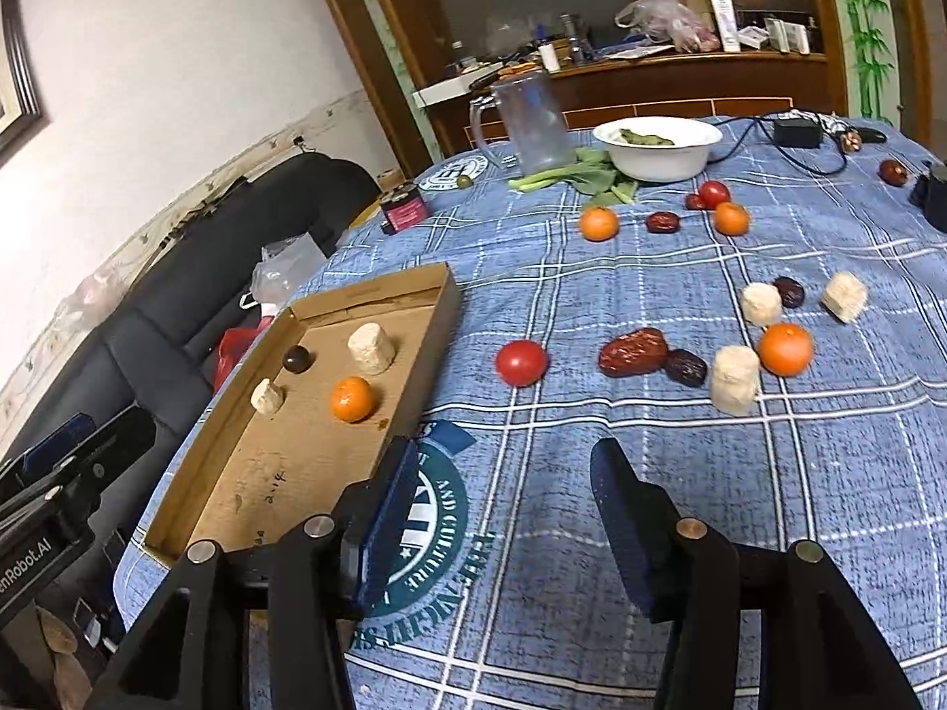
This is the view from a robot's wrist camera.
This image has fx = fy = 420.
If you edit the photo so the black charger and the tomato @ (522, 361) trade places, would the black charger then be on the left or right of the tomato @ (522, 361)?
left
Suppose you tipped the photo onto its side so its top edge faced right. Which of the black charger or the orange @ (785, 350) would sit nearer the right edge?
the black charger
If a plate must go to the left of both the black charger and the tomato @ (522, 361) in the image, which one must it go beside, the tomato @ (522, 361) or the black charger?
the tomato
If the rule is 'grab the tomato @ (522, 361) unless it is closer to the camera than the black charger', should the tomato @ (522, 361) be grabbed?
no
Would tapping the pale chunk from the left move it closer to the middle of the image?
no
